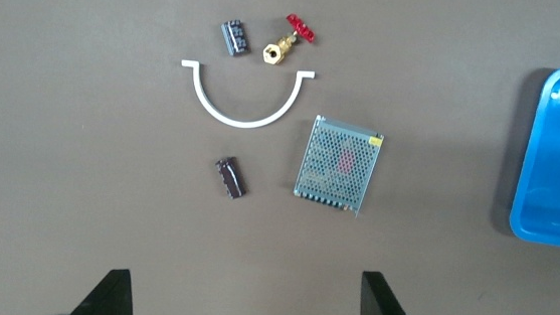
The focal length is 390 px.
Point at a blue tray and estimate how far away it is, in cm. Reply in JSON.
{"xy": [550, 211], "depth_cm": 60.8}
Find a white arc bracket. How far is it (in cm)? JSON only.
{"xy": [302, 74], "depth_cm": 57.4}
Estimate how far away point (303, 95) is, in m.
0.600
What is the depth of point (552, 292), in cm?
63.2
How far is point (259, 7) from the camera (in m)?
0.583
